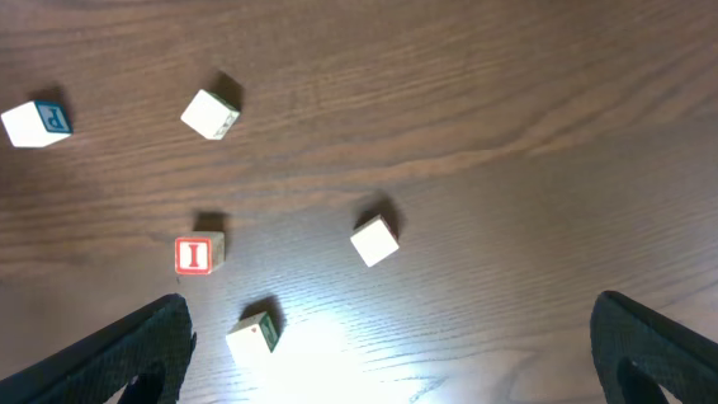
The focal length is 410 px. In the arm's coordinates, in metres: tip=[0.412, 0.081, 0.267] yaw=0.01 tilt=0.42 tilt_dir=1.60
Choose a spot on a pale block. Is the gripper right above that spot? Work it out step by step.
Pale block: pixel (372, 239)
Spot straight below the gripper: (388, 210)
Offset right in the image ≈ -0.013 m
Offset up in the image ≈ -0.022 m
Image right, in the arm's axes = (cos(yaw), sin(yaw)) = (cos(0.01), sin(0.01)) = (1.000, 0.010)
Image up, in the arm's axes = (-sin(yaw), cos(yaw)) = (-0.010, 1.000)
Move = offset right * image right + offset up * image up = -0.013 * (1.000, 0.010) + (-0.022) * (-0.010, 1.000) = (-0.013, -0.022) m
Target = tip + move = (0.412, 0.081) + (-0.013, -0.022) = (0.399, 0.059) m
Distance to move = sqrt((-0.013)^2 + (-0.022)^2) = 0.026 m
Lined up (within 0.02 m)? 0.026 >= 0.02, so no
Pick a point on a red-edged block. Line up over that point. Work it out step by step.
Red-edged block: pixel (201, 247)
Spot straight below the gripper: (388, 210)
Offset right in the image ≈ -0.156 m
Offset up in the image ≈ -0.028 m
Image right, in the arm's axes = (cos(yaw), sin(yaw)) = (cos(0.01), sin(0.01)) = (1.000, 0.010)
Image up, in the arm's axes = (-sin(yaw), cos(yaw)) = (-0.010, 1.000)
Move = offset right * image right + offset up * image up = -0.156 * (1.000, 0.010) + (-0.028) * (-0.010, 1.000) = (-0.156, -0.030) m
Target = tip + move = (0.412, 0.081) + (-0.156, -0.030) = (0.256, 0.051) m
Distance to move = sqrt((-0.156)^2 + (-0.030)^2) = 0.159 m
Lined up to begin with (within 0.02 m)? 0.159 >= 0.02, so no
